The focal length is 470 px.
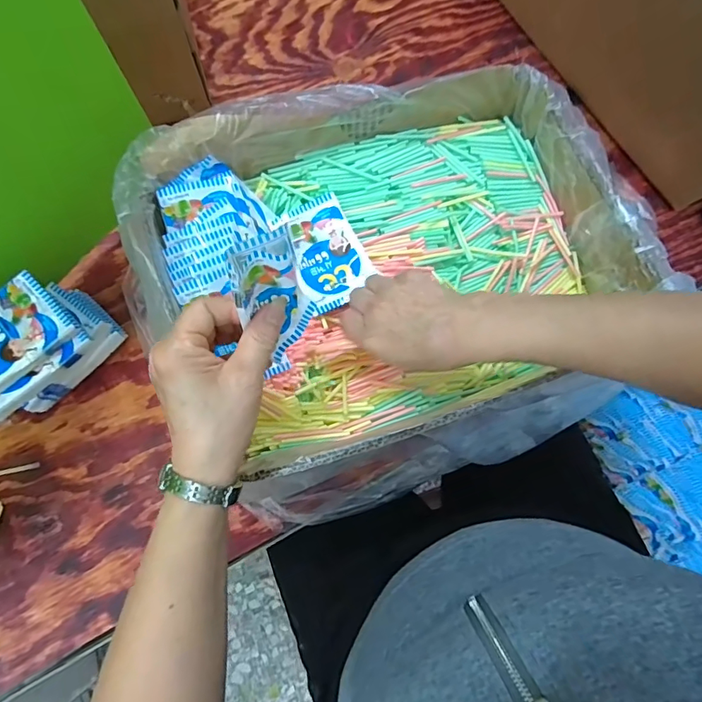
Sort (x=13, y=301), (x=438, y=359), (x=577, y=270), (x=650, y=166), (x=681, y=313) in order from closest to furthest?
(x=681, y=313)
(x=438, y=359)
(x=13, y=301)
(x=577, y=270)
(x=650, y=166)

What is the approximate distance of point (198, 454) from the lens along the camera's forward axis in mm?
277

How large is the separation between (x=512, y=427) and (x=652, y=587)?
0.24 meters

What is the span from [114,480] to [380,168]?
0.42m

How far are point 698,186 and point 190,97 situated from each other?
0.61 metres

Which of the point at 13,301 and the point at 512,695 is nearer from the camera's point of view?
the point at 512,695

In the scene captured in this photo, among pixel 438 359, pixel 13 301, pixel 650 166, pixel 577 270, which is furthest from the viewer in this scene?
pixel 650 166

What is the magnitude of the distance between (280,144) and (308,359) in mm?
203

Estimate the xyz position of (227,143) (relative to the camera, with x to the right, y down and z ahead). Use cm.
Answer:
(-11.0, -18.5, 40.6)

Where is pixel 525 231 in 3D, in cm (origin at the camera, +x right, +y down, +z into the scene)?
(18.0, -12.4, 47.8)

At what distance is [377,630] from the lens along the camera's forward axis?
1.341ft

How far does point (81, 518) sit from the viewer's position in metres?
0.48

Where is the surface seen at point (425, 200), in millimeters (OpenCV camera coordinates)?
(76, -155, 470)

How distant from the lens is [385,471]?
0.48 m

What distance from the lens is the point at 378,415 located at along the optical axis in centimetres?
43.1

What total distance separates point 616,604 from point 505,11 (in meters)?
0.76

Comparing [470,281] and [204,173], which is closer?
[204,173]

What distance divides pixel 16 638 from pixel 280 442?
0.32 meters

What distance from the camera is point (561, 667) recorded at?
0.751 feet

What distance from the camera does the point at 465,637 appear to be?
0.26m

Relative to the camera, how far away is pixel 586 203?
438mm

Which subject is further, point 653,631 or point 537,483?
point 537,483

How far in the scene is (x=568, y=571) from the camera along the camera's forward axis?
277mm
